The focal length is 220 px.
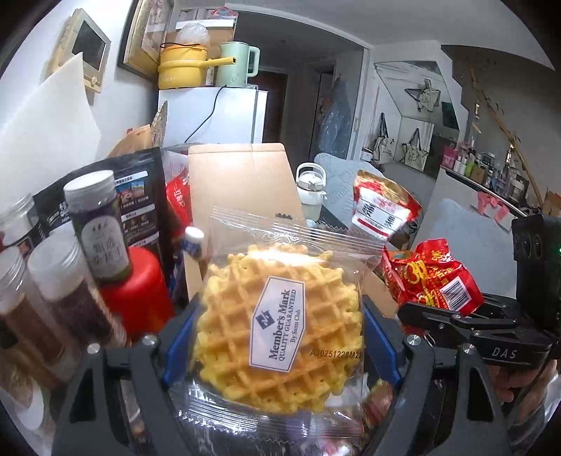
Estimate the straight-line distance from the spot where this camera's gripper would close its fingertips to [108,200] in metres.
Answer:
0.176

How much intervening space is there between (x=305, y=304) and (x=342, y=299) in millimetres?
19

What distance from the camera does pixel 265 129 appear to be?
11.668ft

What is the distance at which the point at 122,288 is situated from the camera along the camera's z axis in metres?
0.189

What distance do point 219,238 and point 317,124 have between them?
3195 mm

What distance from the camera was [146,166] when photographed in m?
0.273

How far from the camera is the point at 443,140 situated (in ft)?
6.241

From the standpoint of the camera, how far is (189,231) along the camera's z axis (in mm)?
327

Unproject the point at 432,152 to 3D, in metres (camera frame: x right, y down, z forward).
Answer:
(1.968, -1.083, 2.094)

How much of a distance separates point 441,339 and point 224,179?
42.7 cm

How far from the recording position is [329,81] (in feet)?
7.872

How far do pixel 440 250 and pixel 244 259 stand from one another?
18.5 centimetres

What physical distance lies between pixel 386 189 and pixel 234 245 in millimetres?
431

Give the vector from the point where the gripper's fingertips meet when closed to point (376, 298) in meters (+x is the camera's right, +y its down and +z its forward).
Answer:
(0.152, 0.062, 0.175)

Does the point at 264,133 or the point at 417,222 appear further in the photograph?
the point at 264,133

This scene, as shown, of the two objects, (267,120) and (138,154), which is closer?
(138,154)

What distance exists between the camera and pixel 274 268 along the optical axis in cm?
10.0

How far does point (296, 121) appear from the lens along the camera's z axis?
3213 mm

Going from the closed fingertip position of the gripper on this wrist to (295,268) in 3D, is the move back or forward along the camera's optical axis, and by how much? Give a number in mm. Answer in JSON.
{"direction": "back", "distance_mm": 29}

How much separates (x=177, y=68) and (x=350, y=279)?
3.307 feet

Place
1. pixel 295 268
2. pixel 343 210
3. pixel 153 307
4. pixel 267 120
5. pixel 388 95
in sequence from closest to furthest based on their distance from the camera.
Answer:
1. pixel 295 268
2. pixel 153 307
3. pixel 343 210
4. pixel 388 95
5. pixel 267 120

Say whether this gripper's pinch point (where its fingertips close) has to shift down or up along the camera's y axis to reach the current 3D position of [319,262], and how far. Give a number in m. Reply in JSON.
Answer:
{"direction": "up", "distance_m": 0.022}

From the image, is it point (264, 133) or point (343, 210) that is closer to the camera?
point (343, 210)

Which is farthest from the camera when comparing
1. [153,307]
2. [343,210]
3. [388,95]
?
[388,95]

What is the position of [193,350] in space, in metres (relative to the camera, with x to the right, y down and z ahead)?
(-0.038, 0.050, 0.080)

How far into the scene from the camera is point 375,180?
17.53 inches

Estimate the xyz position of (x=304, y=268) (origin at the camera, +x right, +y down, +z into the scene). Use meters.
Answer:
(0.012, 0.015, 0.101)
